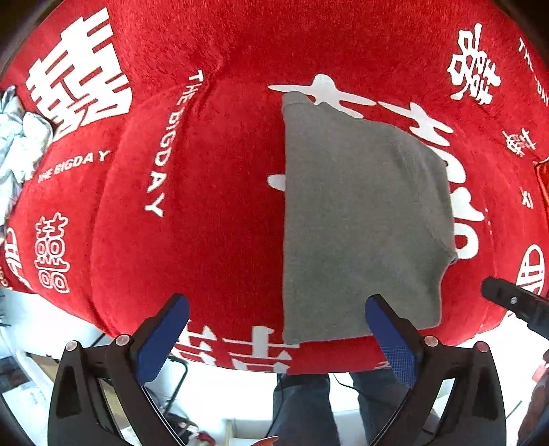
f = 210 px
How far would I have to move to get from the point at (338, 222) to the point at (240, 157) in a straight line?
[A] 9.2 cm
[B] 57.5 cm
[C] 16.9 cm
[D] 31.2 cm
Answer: [C]
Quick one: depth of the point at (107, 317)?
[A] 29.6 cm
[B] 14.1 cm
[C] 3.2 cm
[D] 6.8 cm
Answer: [A]
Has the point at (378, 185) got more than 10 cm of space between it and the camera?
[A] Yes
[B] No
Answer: [A]
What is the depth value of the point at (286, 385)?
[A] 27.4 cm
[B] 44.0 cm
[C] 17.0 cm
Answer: [B]
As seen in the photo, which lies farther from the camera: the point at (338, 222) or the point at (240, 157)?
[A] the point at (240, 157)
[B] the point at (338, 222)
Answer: [A]
